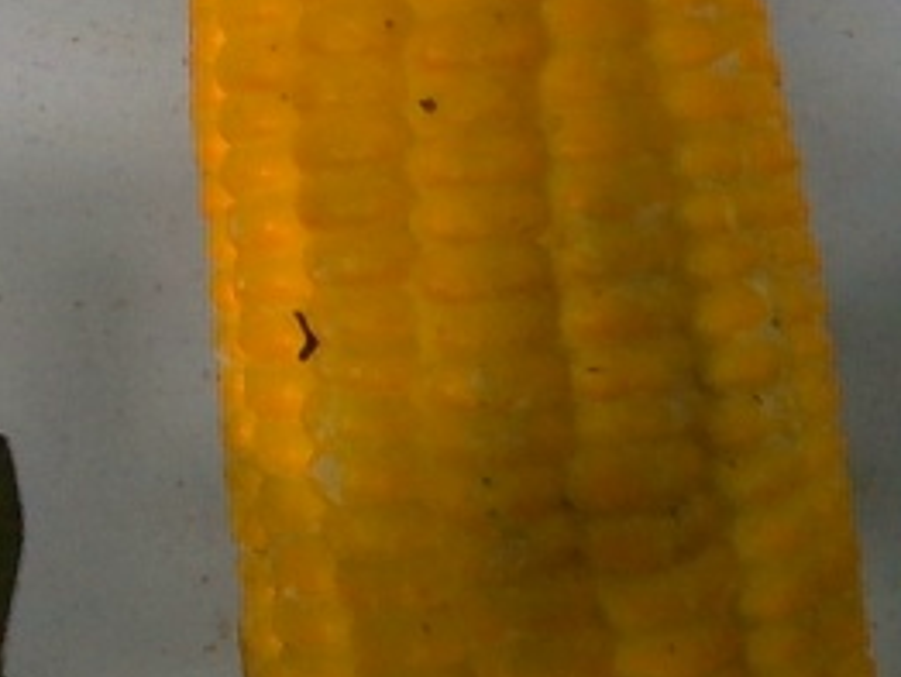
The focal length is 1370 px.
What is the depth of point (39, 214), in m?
0.13
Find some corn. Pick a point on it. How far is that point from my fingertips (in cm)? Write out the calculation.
Where the fingertips would meet: at (518, 471), depth ~ 10.0 cm
Corn: at (558, 664), depth ~ 8.7 cm
Forward = object depth - fingertip depth = 8.7 - 10.0 = -1.3 cm
Right of the fingertips ~ 0.2 cm
Down from the fingertips ~ 0.9 cm
Total distance = sqrt(forward**2 + right**2 + down**2) = sqrt((-1.3)**2 + 0.2**2 + 0.9**2) = 1.6 cm
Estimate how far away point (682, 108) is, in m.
0.09
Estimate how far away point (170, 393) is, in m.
0.13
